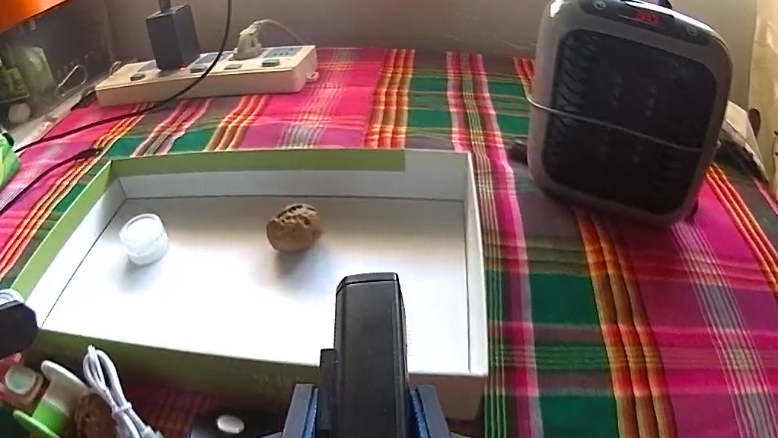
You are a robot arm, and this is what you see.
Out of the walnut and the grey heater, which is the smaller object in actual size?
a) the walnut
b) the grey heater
a
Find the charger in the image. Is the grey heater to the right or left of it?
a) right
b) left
a
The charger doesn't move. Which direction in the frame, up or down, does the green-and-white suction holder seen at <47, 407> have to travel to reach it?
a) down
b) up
b
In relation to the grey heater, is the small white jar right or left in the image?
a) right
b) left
b
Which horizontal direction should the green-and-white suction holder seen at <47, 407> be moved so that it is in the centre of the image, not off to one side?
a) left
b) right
b
